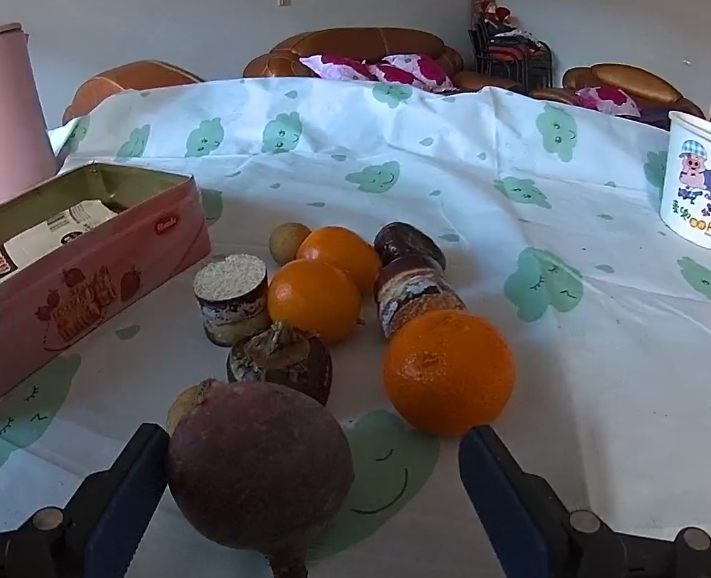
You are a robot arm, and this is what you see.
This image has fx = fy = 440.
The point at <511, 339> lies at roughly 18.9 cm from the camera.
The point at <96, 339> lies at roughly 18.9 cm from the camera.
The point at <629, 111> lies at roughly 268.9 cm from the camera.
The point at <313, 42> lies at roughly 260.0 cm from the camera.
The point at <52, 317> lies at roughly 17.3 cm from the camera.
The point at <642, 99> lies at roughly 279.5 cm from the camera.
